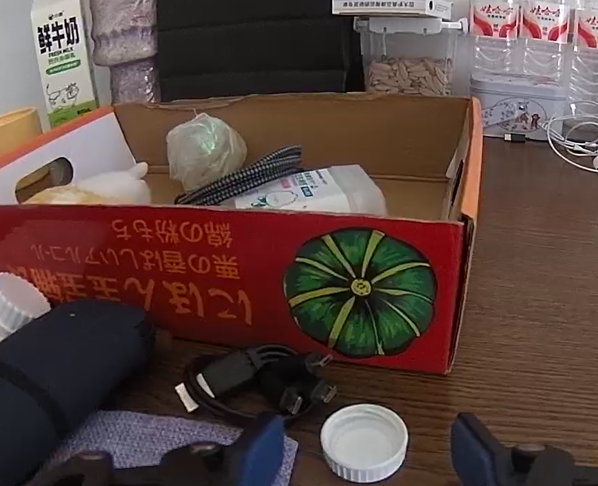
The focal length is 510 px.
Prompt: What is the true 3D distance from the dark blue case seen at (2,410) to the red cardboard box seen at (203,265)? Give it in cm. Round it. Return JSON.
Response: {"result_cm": 10}

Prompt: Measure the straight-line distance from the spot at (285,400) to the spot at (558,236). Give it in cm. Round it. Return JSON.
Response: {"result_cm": 22}

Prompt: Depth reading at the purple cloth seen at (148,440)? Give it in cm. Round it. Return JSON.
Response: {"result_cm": 17}

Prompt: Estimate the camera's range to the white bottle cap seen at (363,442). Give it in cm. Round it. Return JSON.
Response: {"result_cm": 17}

